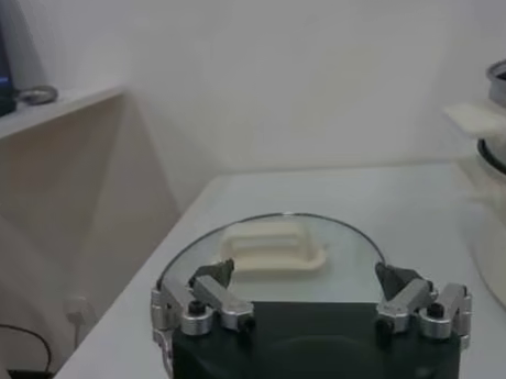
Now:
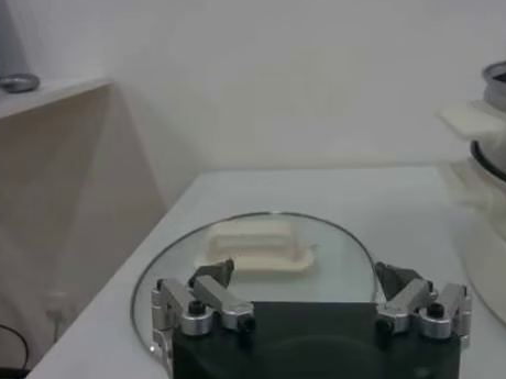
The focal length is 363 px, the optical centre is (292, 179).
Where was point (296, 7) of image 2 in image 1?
[302, 11]
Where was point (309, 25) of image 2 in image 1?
[316, 29]
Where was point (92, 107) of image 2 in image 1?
[107, 115]
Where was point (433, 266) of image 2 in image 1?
[446, 263]
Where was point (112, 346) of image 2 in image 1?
[135, 345]
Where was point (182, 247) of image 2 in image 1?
[198, 249]
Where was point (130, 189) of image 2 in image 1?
[145, 194]
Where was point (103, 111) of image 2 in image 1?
[118, 119]
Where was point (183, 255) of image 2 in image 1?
[199, 257]
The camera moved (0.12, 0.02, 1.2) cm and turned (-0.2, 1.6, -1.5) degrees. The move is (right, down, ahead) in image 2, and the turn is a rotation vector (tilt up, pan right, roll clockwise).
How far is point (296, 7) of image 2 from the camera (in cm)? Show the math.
Match in image 1: (302, 11)
Lens distortion: small
With the camera's turn undone = (302, 11) rotated by (0.2, -1.6, 1.5) degrees = (296, 10)
Shift in y = 10 − 7 = 3 px, too small to triangulate
Depth by eye ≈ 61.1 cm
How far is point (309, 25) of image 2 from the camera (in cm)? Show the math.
Match in image 1: (316, 29)
Lens distortion: small
With the camera's turn undone = (316, 29) rotated by (0.2, -1.6, 1.5) degrees = (310, 28)
Shift in y = 28 − 25 = 3 px, too small to triangulate
Depth by eye ≈ 62.0 cm
